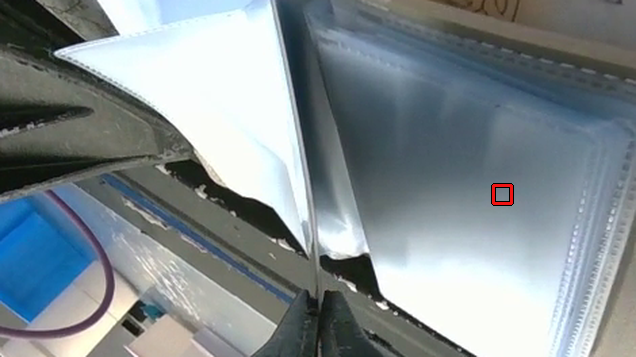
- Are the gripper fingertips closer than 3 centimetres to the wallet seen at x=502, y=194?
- No
